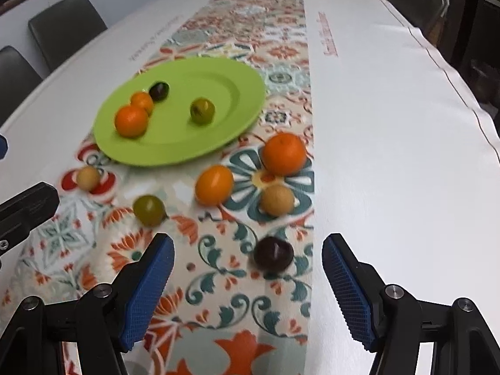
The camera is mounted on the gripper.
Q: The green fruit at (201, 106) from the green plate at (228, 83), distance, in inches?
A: about 3.2 inches
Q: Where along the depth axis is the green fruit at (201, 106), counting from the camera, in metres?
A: about 0.286 metres
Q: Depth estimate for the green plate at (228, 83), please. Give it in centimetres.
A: about 34.9 centimetres
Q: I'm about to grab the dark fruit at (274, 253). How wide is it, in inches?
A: about 1.1 inches
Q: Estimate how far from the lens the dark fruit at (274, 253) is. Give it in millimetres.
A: about 180 millimetres
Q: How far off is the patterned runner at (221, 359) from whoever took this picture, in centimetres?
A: about 14.7 centimetres
